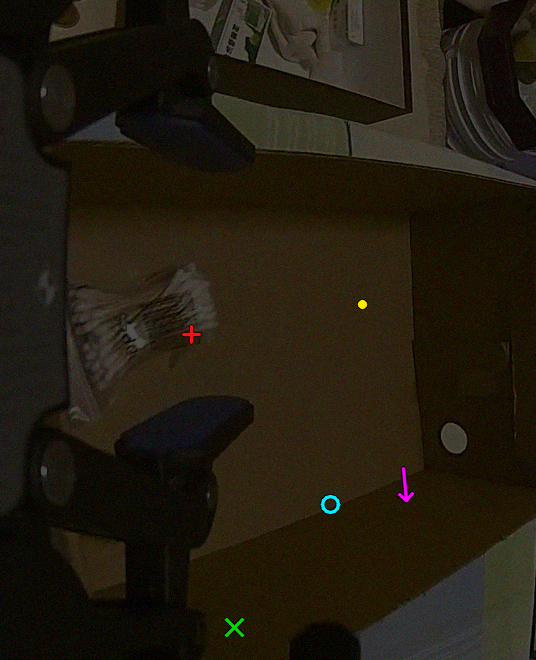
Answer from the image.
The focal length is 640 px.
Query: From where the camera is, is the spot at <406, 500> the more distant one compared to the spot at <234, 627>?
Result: yes
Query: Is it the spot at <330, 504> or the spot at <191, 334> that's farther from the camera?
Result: Of the spot at <330, 504> and the spot at <191, 334>, the more distant from the viewpoint is the spot at <330, 504>.
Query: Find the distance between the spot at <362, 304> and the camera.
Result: The distance from the camera to the spot at <362, 304> is 45.3 cm.
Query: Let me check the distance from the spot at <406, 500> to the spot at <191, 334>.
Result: The 3D distance between the spot at <406, 500> and the spot at <191, 334> comes to 20.2 cm.
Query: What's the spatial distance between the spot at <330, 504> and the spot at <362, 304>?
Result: The spot at <330, 504> and the spot at <362, 304> are 14.4 cm apart.
